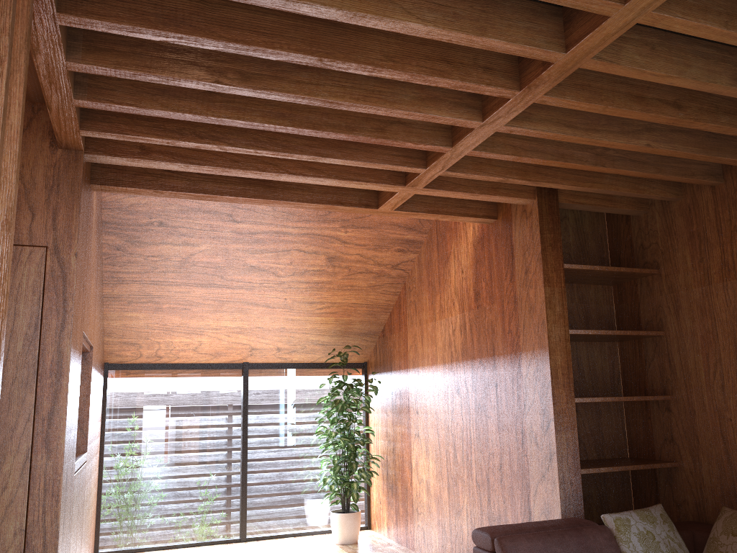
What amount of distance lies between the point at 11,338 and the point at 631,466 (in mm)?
3167

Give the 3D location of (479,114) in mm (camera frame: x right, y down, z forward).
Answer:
(419, -691, 2655)

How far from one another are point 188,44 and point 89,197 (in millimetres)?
1517

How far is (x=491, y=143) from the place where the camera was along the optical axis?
299cm

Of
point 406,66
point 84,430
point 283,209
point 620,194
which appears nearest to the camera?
point 406,66

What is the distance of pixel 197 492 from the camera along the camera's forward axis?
5.55 meters

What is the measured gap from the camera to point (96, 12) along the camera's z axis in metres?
1.89

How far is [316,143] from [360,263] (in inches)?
88.7

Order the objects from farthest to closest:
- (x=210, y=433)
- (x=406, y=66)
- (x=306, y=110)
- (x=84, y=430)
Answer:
(x=210, y=433) → (x=84, y=430) → (x=306, y=110) → (x=406, y=66)

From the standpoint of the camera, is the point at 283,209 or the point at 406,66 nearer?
the point at 406,66

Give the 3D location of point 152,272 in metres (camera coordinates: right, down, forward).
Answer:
(-1.69, -0.06, 4.77)

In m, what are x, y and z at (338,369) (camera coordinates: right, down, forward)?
(-0.39, 0.86, 6.20)

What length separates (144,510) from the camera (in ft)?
17.6

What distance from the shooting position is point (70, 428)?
2.78 metres

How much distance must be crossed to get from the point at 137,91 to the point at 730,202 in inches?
118

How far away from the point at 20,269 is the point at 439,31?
6.40 ft

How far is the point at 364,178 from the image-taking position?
333cm

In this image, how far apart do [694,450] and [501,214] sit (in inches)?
69.3

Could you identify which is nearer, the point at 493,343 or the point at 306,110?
the point at 306,110

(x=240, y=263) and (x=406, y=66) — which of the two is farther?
(x=240, y=263)

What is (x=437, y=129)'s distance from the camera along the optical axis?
2.90 metres

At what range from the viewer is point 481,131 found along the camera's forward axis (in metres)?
2.73

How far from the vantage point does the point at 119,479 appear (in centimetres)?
535
